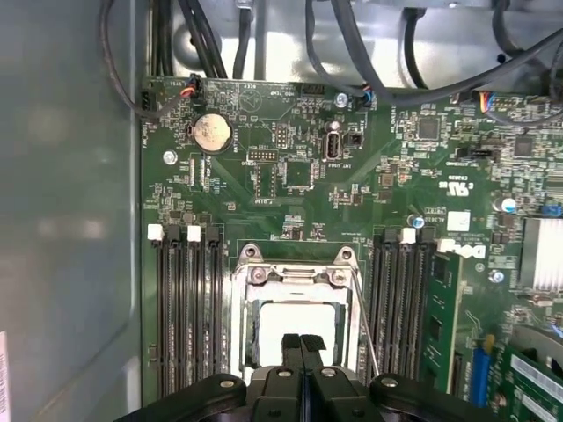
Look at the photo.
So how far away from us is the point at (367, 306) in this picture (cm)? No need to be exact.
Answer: Somewhere near 21 centimetres.
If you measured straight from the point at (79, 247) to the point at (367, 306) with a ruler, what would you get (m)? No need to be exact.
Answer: approx 0.16 metres
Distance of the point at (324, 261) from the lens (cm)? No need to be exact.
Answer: I'd say 21 centimetres.
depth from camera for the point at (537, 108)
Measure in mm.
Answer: I'd estimate 201 millimetres.
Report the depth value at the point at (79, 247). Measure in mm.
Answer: 139 millimetres.
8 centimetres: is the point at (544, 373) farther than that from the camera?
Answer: Yep.
